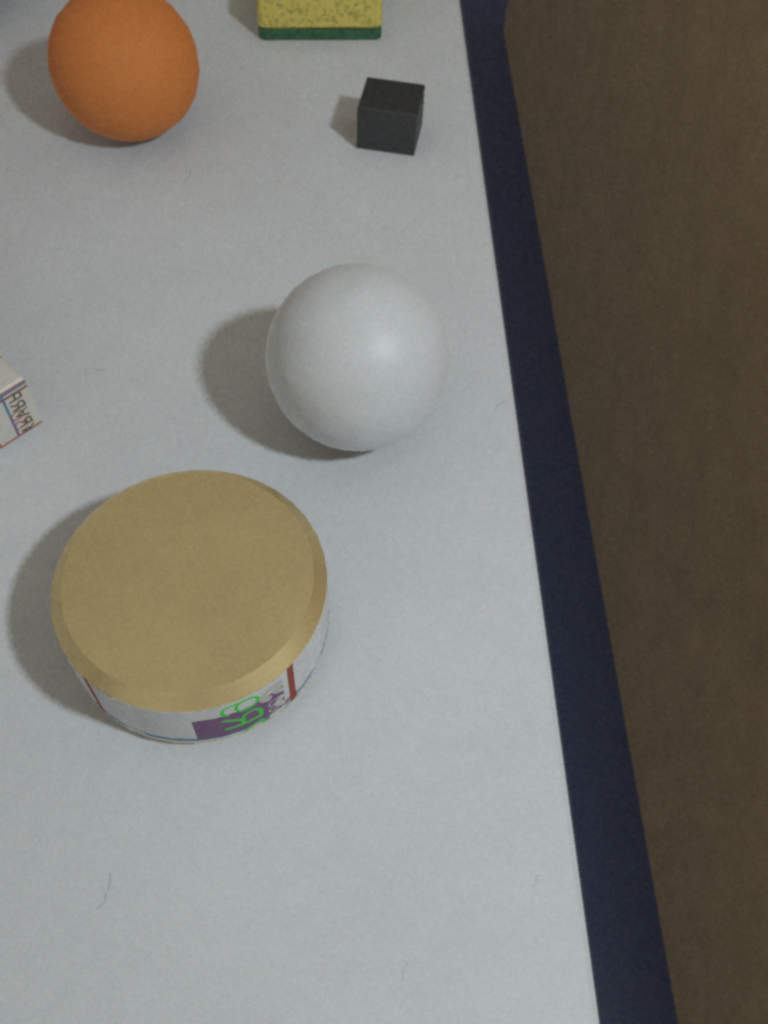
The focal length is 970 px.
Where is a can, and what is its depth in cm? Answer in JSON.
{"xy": [193, 605], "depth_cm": 29.2}
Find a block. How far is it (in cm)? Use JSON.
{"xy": [390, 116], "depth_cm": 44.8}
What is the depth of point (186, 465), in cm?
36.3
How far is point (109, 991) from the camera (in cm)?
26.6
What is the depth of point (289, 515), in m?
0.311
